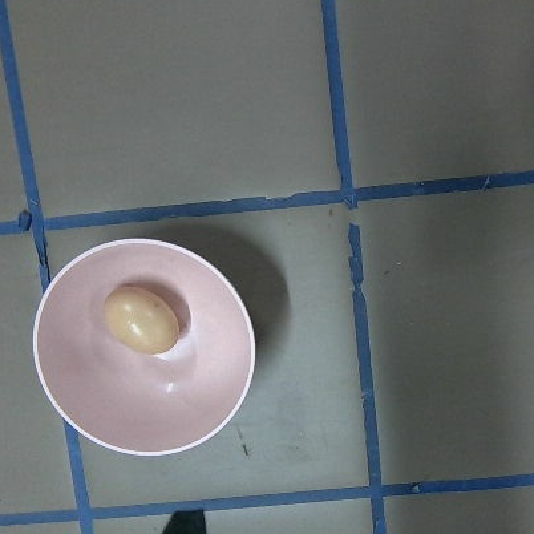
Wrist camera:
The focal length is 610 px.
[request] Assuming the fingertips can cover 180 mm in a straight line, is the bowl at [136, 401] close enough for them to reach?
[reply] No.
[request] If the goal is to move the gripper toward the egg, is the correct sideways direction left or right?
[reply] Left.
[request] Would the fingertips stop short of being level with the egg if the gripper moved 120 mm the way it points?
[reply] Yes.
